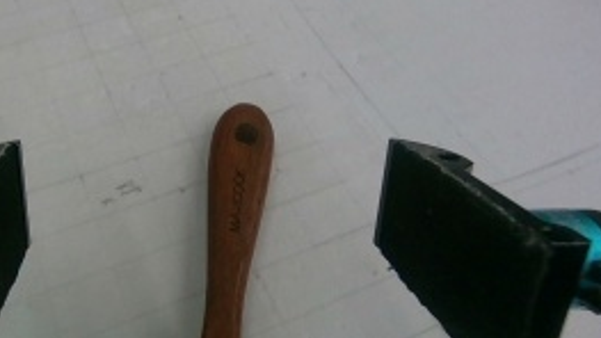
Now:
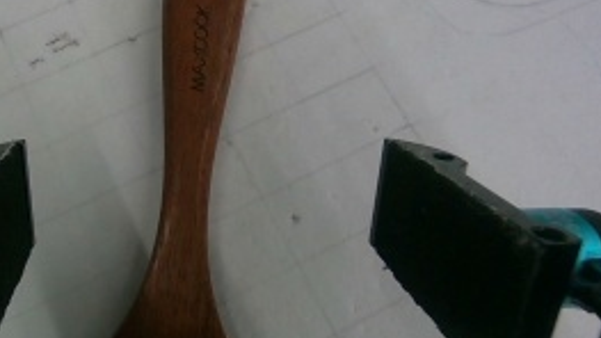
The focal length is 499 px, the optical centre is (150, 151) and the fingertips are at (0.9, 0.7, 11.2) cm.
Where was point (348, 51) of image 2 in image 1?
[350, 209]
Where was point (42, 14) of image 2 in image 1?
[114, 165]
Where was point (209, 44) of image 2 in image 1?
[244, 197]
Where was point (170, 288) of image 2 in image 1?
out of view
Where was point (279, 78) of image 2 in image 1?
[298, 227]
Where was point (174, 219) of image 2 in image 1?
[215, 330]
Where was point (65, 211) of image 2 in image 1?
[122, 321]
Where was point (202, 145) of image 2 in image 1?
[237, 274]
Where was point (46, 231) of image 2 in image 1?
out of view
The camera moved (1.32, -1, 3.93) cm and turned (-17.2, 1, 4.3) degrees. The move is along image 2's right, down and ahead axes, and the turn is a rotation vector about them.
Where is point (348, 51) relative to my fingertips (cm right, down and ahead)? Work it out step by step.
In image 1: (350, 209)
Lens distortion: small
Corrected for the turn = (350, 209) rotated by (17.2, -1, -4.3) degrees = (341, 43)
Parallax in y = 43 − 51 = -8 px, too small to triangulate
Estimated depth ≈ 14.6 cm
Right of the camera = (x − centre x) × depth ÷ focal length = (348 − 150) × 14.6 ÷ 499 = 5.8 cm
Down from the camera = (y − centre y) × depth ÷ focal length = (51 − 151) × 14.6 ÷ 499 = -2.9 cm
From the fingertips = (right, down, depth) − fingertips = (5.8, -2.9, 14.6) − (0.9, 0.7, 11.2) = (4.9, -3.6, 3.4) cm
Would the fingertips close on that exact spot? no
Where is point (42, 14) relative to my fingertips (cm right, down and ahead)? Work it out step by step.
In image 1: (114, 165)
Lens distortion: small
Corrected for the turn = (114, 165) rotated by (17.2, -1, -4.3) degrees = (99, 15)
Parallax in x = 99 − 42 = 57 px
Pixels from centre = 99 − 150 = -51 px
Depth = (focal length × move right − pixels from centre × move ahead) ÷ parallax = (499 × 1.32 − (-51) × 3.93) ÷ 57 = (658.68 − (-200.43)) ÷ 57 = 859.11 ÷ 57 = 15.1 cm
Right of the camera = (x − centre x) × depth ÷ focal length = (42 − 150) × 15.1 ÷ 499 = -3.3 cm
Down from the camera = (y − centre y) × depth ÷ focal length = (14 − 151) × 15.1 ÷ 499 = -4.1 cm
From the fingertips = (right, down, depth) − fingertips = (-3.3, -4.1, 15.1) − (0.9, 0.7, 11.2) = (-4.2, -4.8, 3.9) cm
Would the fingertips close on that exact spot? no
